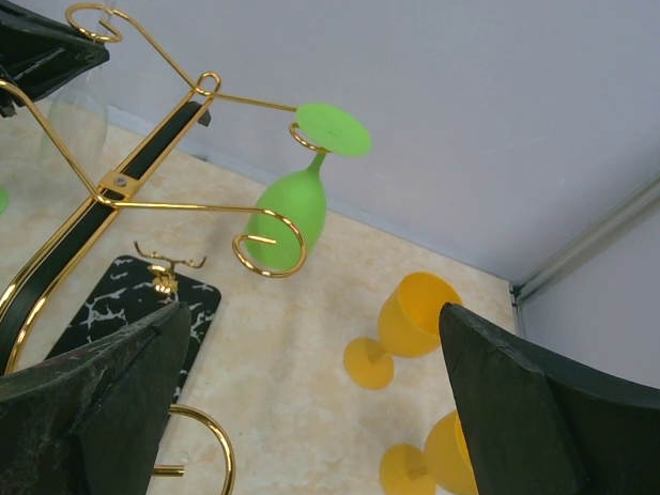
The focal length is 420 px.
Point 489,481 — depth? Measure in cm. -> 10.6 centimetres
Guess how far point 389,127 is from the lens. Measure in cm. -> 63.7 centimetres
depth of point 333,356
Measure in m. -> 0.561 metres
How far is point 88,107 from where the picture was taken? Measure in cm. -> 40.9 centimetres
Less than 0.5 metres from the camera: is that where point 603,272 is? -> no
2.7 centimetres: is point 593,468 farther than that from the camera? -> yes
